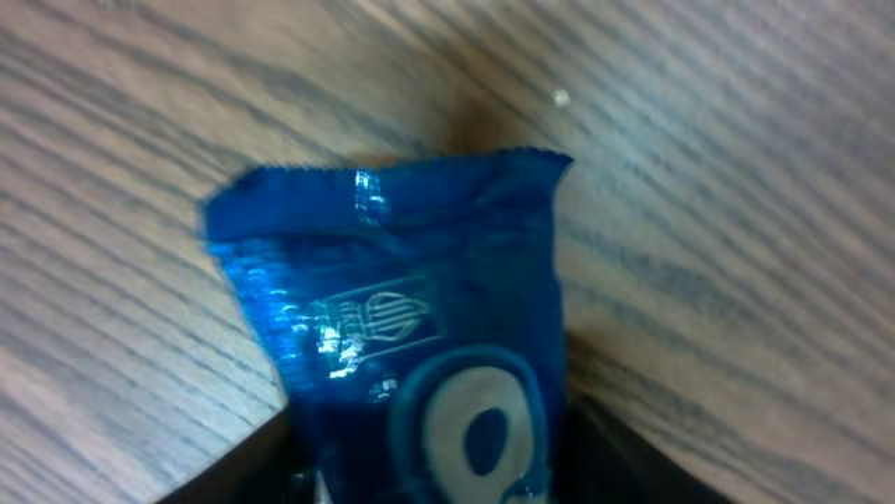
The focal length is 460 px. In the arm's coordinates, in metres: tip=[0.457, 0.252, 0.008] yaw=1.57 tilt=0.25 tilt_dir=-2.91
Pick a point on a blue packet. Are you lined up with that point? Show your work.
Blue packet: pixel (406, 349)
Where the gripper would land: (442, 416)
Gap right in the image ≈ -0.004 m
Gap up in the image ≈ 0.023 m
Image right, in the arm's axes = (cos(yaw), sin(yaw)) = (cos(1.57), sin(1.57)) = (0.001, 1.000)
Image up, in the arm's axes = (-sin(yaw), cos(yaw)) = (-1.000, 0.001)
Move = gap right * image right + gap up * image up = -0.004 * (0.001, 1.000) + 0.023 * (-1.000, 0.001) = (-0.023, -0.004) m
Goal = tip + move = (0.457, 0.252) + (-0.023, -0.004) = (0.434, 0.248) m
Length of the move = sqrt((-0.023)^2 + (-0.004)^2) = 0.023 m
Lined up (within 0.02 m)? 0.023 >= 0.02, so no
